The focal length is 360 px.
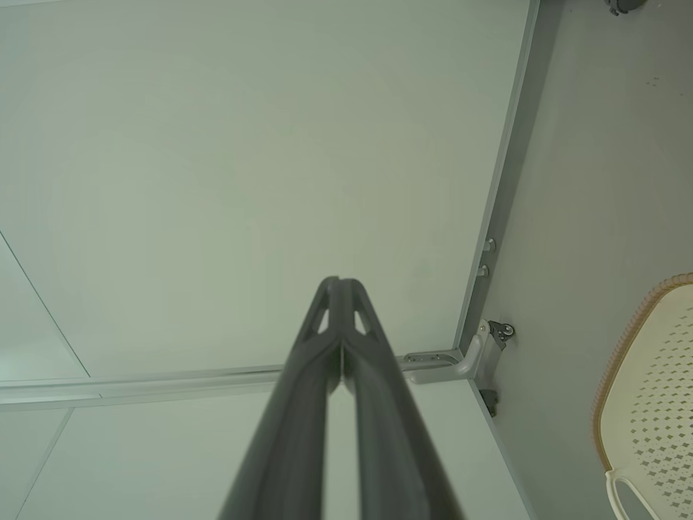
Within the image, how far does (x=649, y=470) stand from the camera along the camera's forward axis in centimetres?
43.8

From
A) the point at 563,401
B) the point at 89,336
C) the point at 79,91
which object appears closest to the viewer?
the point at 79,91

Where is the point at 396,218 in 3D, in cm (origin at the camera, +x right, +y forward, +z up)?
(12.2, 87.3, 10.1)

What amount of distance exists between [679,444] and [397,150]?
2.150ft

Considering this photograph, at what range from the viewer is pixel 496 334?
923mm

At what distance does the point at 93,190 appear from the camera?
74.5 cm

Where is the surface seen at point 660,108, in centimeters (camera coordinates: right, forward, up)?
(44.7, 50.9, 21.6)

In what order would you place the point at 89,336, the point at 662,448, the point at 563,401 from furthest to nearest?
1. the point at 89,336
2. the point at 563,401
3. the point at 662,448

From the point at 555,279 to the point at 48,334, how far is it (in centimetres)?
130.0

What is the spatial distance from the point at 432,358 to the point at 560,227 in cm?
57.0

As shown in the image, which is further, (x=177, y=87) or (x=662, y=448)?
(x=177, y=87)

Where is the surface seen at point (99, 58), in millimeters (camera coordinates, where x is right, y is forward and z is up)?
(-459, 620, 374)

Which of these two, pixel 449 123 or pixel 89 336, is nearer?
pixel 449 123

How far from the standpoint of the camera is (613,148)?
594 millimetres

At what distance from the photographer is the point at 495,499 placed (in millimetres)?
775

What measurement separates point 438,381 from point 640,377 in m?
0.626

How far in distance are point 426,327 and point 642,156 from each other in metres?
0.685

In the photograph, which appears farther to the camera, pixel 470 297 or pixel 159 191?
pixel 470 297

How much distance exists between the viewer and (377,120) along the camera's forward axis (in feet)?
2.428

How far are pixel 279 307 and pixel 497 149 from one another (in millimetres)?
671

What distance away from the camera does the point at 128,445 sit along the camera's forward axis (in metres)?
0.883

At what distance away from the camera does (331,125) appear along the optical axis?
737mm

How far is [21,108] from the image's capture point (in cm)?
64.1
